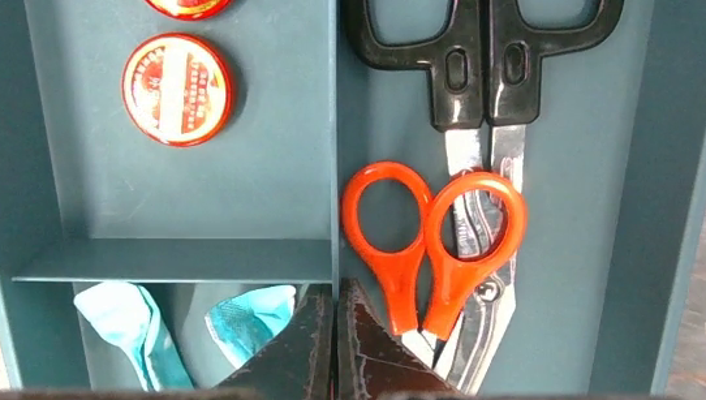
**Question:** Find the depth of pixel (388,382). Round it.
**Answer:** 8 cm.

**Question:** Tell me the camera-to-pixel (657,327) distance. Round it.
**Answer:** 13 cm.

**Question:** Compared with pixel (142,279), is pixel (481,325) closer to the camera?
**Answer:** No.

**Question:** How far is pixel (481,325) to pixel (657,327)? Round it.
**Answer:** 4 cm.

